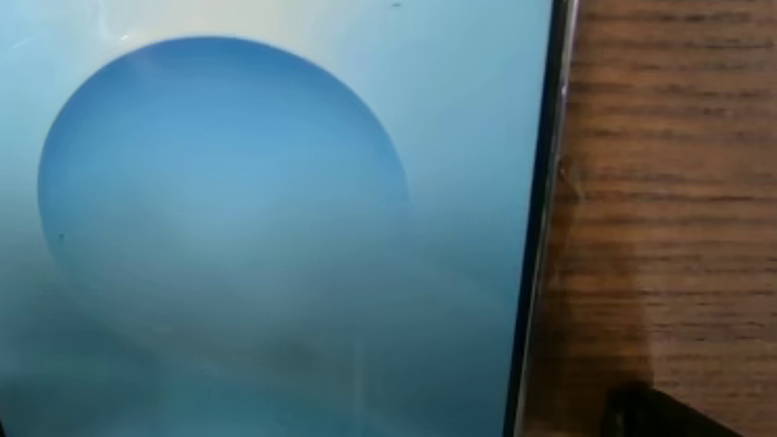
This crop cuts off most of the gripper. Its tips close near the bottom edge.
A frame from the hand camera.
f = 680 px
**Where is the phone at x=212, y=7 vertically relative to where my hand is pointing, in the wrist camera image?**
Up by 5.8 cm

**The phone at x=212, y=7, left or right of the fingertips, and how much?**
Left by 0.8 cm

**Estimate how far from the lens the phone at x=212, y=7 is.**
Around 6.7 cm

